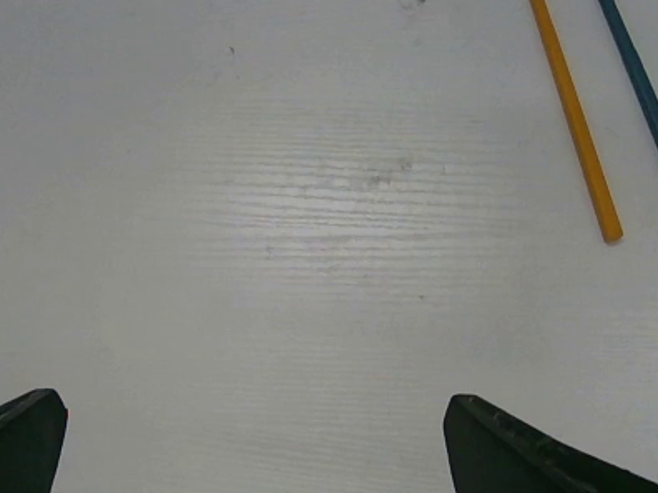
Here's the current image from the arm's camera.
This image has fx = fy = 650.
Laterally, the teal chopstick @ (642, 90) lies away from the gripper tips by 16.5cm to the right.
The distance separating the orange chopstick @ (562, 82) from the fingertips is 23.3cm.
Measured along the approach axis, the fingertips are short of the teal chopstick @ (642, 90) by 18.1cm.
